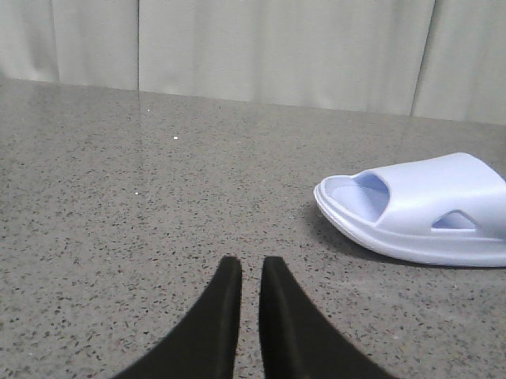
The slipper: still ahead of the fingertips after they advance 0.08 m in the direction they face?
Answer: Yes.
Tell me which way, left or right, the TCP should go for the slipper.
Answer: right
